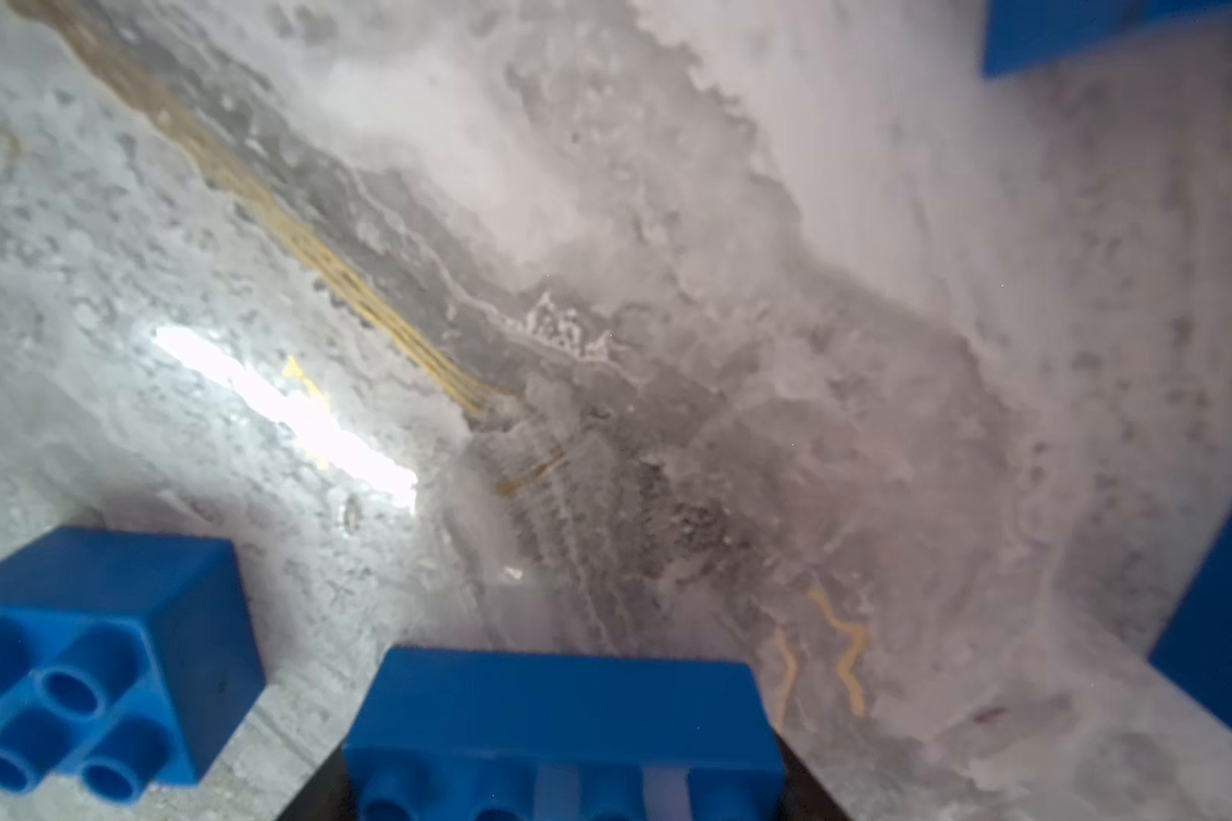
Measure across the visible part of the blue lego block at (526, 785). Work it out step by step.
Real size ~ 6.0 cm
Edge pixels: (351, 777), (779, 797)
Size in the image = sqrt((779 - 351)**2 + (797 - 777)**2) = 428 px
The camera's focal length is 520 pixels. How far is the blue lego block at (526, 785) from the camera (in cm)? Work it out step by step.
Distance = focal length * real size / size in the image = 520 * 6.0 / 428 = 7.3 cm
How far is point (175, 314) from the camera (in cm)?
7.4
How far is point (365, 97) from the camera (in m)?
0.062
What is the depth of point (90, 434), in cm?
8.2
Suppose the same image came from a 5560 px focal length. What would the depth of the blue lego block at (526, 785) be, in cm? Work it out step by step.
Distance = focal length * real size / size in the image = 5560 * 6.0 / 428 = 77.9 cm
